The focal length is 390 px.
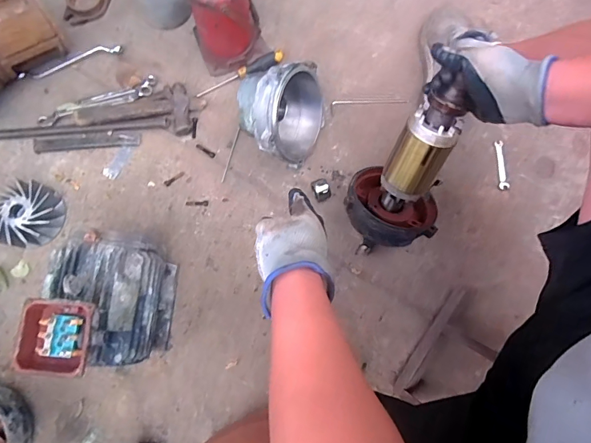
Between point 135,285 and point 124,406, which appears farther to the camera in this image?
point 124,406

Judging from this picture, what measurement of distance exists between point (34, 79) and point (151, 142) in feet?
1.053

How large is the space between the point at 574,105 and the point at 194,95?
0.755 m

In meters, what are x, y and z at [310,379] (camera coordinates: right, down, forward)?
(0.011, 0.114, 0.281)

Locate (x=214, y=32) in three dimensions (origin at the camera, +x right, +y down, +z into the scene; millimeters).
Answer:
(-171, -400, 825)

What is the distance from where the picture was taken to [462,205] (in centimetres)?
86.6

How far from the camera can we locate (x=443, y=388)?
77.7 centimetres

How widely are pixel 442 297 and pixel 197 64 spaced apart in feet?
2.530

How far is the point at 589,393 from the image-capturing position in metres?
0.252

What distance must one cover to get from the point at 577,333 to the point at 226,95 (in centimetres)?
79.8

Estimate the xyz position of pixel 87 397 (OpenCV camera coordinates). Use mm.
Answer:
(-409, 347, 770)

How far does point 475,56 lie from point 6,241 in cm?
89.2

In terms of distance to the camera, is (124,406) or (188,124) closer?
(124,406)

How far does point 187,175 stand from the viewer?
869mm

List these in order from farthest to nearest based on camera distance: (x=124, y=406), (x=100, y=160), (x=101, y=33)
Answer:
(x=101, y=33)
(x=100, y=160)
(x=124, y=406)

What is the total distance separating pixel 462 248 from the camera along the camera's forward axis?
0.842 metres

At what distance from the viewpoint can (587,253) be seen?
1.550 ft

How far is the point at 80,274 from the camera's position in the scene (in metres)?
0.626

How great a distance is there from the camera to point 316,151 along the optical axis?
0.883m

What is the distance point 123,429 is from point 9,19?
2.787 ft

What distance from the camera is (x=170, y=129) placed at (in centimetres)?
88.9

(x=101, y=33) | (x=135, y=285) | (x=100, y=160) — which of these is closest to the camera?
(x=135, y=285)

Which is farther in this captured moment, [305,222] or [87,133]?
[87,133]
